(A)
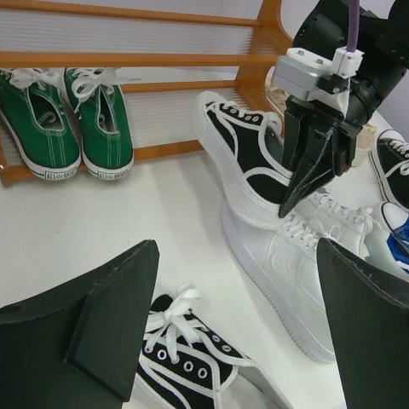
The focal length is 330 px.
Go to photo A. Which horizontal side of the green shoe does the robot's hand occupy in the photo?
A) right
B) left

A

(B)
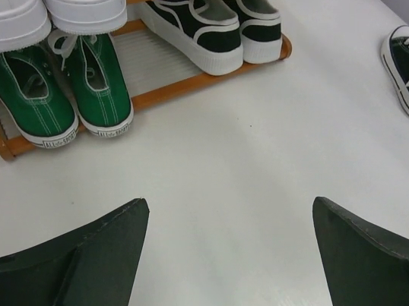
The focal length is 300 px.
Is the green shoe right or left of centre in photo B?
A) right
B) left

B

